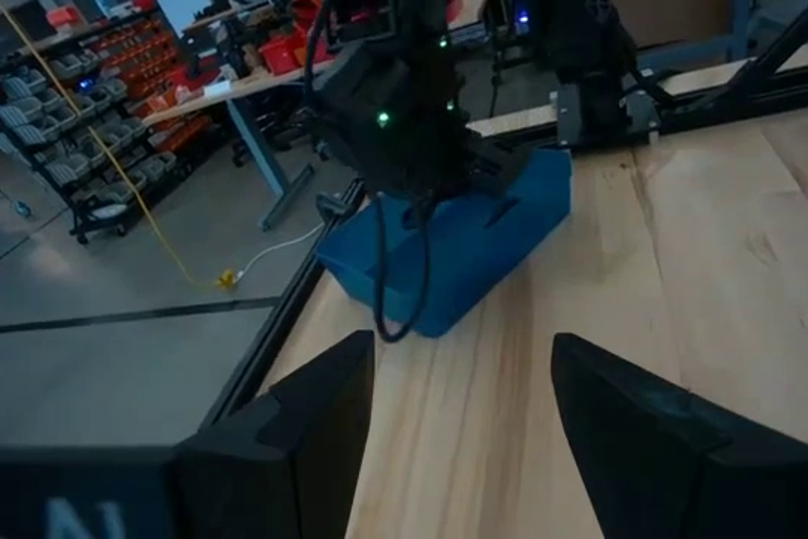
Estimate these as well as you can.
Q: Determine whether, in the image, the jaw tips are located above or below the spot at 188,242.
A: below
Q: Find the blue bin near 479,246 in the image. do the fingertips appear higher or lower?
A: lower
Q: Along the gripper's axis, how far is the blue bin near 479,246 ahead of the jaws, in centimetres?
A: 34.7cm
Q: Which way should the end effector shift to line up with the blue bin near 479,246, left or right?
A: right
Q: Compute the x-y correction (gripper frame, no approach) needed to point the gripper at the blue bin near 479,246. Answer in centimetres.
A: right 3.7cm, then down 7.7cm
